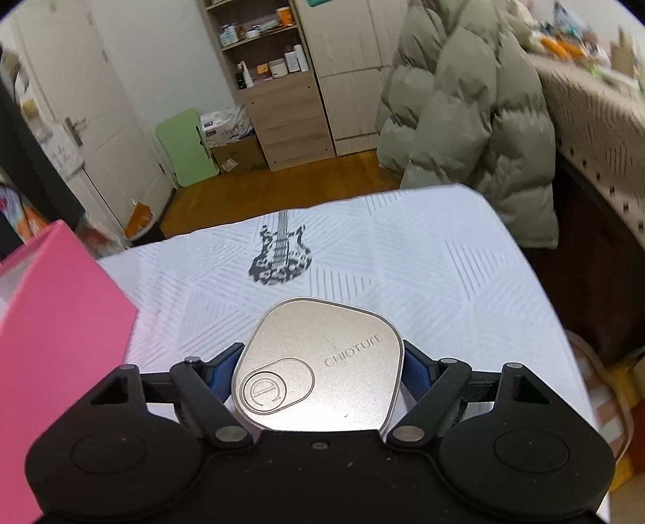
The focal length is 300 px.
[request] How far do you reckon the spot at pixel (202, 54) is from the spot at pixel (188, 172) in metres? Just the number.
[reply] 0.9
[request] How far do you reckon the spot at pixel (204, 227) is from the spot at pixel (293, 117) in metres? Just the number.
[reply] 0.8
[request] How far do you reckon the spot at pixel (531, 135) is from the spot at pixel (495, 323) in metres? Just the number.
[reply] 0.6
